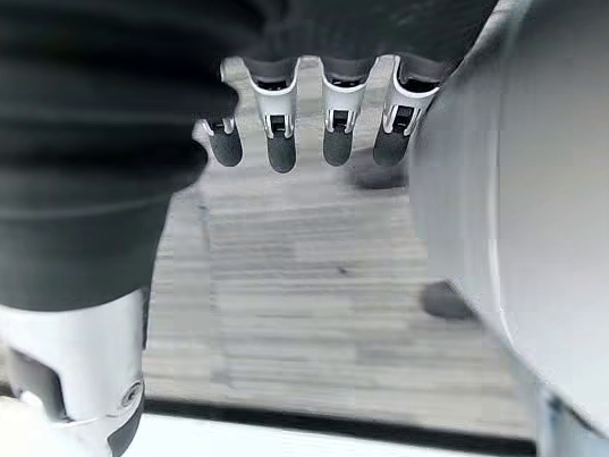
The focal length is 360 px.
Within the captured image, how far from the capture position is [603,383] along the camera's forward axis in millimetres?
81

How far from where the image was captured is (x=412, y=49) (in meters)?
0.090

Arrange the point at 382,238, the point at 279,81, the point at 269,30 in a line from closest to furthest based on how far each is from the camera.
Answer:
the point at 269,30
the point at 279,81
the point at 382,238

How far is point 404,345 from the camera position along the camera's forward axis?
58.9 centimetres

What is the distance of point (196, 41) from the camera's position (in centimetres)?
5.1

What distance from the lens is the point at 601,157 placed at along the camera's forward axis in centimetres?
5.3

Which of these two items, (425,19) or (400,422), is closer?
(425,19)

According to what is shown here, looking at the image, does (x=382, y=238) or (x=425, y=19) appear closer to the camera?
(x=425, y=19)

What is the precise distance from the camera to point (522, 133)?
6.6 cm

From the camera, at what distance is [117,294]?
0.073 m

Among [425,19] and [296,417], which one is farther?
[296,417]

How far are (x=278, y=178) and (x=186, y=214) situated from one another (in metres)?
0.179

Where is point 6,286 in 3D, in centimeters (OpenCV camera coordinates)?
(-5.7, 1.1, 6.2)

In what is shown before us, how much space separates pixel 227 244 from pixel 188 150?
21.78 inches

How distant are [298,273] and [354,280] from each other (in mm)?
91

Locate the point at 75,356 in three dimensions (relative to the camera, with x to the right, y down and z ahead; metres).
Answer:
(-0.054, 0.030, 0.078)

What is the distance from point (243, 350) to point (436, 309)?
1.114ft

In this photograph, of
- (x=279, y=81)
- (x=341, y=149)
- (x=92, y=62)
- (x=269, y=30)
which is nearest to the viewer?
(x=92, y=62)

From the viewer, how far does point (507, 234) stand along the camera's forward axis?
0.234ft

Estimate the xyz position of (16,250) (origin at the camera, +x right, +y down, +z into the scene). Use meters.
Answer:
(-0.051, 0.004, 0.058)

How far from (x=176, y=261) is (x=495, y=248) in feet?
2.030

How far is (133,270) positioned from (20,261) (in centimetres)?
2.0

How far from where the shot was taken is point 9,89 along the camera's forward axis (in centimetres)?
3.9
